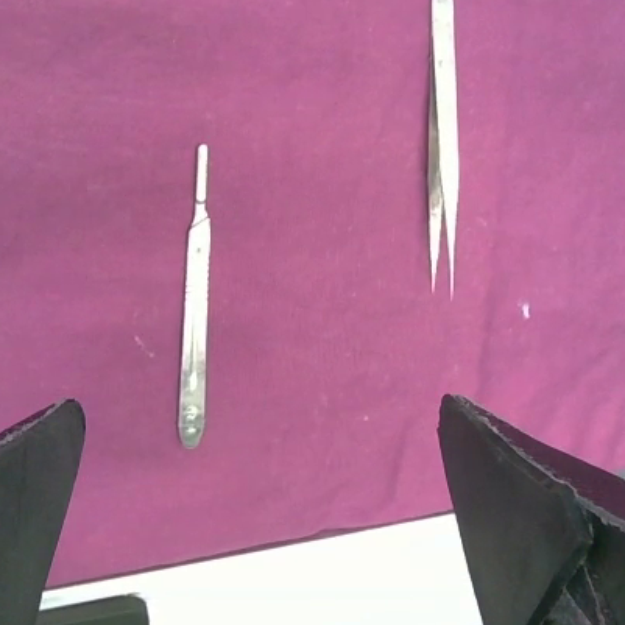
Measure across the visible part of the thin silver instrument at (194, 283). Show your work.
Physical span ≈ 13.5 cm
Endpoints: (190, 448), (199, 147)
Span in the image = √((199 − 190)² + (448 − 147)²) = 301 px
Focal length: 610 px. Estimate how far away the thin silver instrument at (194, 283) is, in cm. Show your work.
Distance from the camera = focal length × physical span ÷ span in the image = 610 × 13.5 ÷ 301 = 27.4 cm
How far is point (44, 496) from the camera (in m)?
0.122
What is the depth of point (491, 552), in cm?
11.1
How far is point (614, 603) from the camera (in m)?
0.071
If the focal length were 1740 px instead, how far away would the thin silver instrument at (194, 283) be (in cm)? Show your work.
Distance from the camera = focal length × physical span ÷ span in the image = 1740 × 13.5 ÷ 301 = 78.0 cm
